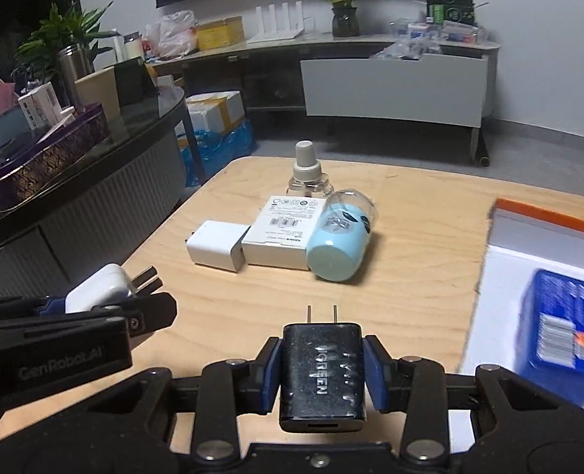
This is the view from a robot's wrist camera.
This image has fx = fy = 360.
Q: Tell me the distance from the viewpoint to the surface at x=426, y=138. [centimetres]
A: 139.2 cm
Q: Does the surface at x=246, y=342 appear deeper in the image than the surface at x=481, y=41?
A: no
Q: From the camera, how far is the surface at x=353, y=154, in centimetres?
A: 133.5 cm
